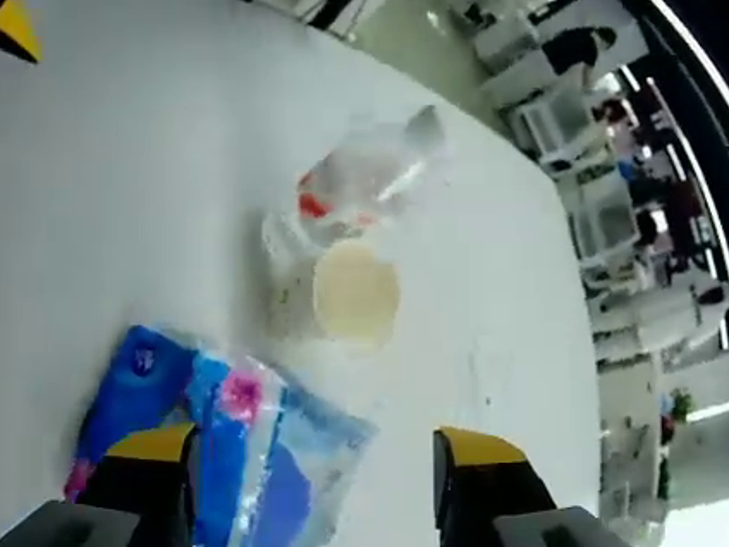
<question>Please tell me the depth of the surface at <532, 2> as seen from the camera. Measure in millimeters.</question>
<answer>2941</answer>
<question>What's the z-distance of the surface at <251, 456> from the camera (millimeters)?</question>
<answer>188</answer>
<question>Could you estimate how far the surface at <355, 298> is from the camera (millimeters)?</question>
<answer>227</answer>
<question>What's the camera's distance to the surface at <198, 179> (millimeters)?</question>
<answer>261</answer>
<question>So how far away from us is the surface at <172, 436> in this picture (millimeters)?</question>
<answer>89</answer>
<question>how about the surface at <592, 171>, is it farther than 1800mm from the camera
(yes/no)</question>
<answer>yes</answer>
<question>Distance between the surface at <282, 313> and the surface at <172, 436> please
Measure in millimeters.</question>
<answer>160</answer>
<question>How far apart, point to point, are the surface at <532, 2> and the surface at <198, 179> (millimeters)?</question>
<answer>4500</answer>
